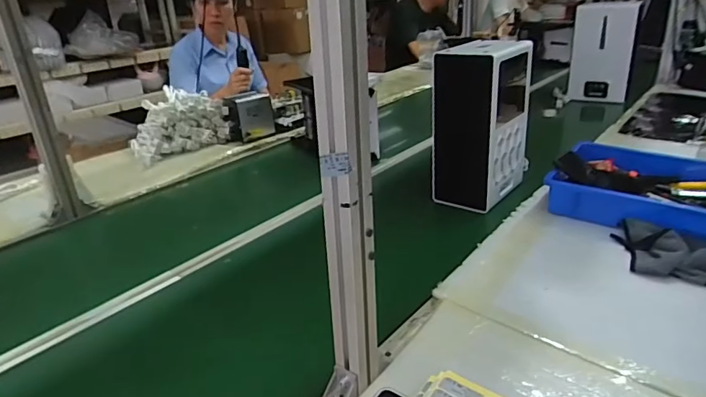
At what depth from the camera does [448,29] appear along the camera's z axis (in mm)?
2570

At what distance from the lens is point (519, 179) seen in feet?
3.934

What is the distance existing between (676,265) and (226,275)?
0.803 metres

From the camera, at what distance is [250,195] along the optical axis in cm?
138.4

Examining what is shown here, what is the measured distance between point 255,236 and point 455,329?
0.447m

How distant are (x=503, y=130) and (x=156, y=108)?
1.089 meters

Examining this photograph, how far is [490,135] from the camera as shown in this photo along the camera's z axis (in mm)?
1039

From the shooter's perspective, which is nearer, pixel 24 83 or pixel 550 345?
pixel 550 345

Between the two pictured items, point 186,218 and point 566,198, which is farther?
point 186,218

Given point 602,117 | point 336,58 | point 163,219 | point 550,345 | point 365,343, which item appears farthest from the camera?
point 602,117

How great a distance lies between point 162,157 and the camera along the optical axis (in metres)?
1.495

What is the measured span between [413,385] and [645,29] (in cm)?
237.0

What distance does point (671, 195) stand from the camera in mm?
1099

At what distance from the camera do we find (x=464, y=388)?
61.5 centimetres

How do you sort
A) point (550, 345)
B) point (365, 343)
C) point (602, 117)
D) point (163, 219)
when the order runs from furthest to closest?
point (602, 117), point (163, 219), point (550, 345), point (365, 343)

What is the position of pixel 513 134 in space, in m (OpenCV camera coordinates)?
(0.370, -0.149, 1.122)

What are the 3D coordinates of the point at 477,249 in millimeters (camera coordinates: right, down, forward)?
(234, 97, 915)

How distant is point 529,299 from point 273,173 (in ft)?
2.930

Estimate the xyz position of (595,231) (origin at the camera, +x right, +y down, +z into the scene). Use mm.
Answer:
(484, 67, 971)

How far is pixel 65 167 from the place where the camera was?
1125 mm

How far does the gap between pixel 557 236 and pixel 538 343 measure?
1.269ft

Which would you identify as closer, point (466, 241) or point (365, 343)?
point (365, 343)

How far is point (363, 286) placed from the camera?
0.577 m
